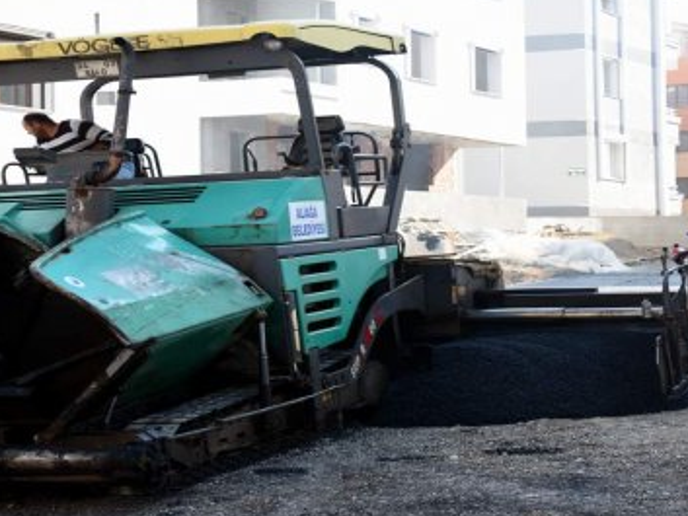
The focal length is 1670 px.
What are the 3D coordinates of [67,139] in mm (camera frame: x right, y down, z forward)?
(-1689, -726, 10164)

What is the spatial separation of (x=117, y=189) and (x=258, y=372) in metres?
1.38

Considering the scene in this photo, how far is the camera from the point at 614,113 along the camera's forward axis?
54.9 meters

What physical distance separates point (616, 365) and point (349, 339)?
252cm

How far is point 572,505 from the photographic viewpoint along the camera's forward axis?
7.91 m

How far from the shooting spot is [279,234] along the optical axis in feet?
30.7

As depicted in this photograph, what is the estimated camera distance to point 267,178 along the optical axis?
9791 millimetres

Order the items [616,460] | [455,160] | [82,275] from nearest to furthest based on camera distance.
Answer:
[82,275]
[616,460]
[455,160]

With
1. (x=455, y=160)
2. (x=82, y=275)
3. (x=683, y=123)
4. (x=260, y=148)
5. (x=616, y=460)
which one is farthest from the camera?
(x=683, y=123)

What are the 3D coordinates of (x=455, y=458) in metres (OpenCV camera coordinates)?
(0.63, 1.15, 9.54)

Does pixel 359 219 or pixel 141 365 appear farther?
pixel 359 219

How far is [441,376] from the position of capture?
11.5 metres

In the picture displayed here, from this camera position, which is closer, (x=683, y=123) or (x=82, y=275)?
(x=82, y=275)

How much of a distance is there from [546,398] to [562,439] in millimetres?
1344

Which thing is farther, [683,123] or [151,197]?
[683,123]

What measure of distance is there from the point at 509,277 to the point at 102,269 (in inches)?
887

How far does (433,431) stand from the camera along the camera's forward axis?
10825 millimetres

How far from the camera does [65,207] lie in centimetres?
933

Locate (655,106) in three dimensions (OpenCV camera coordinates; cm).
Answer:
(1098, -536, 5878)

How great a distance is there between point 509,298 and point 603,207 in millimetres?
41718

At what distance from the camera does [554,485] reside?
852cm

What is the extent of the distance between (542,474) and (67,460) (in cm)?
256

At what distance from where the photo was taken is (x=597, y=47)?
53.3 m
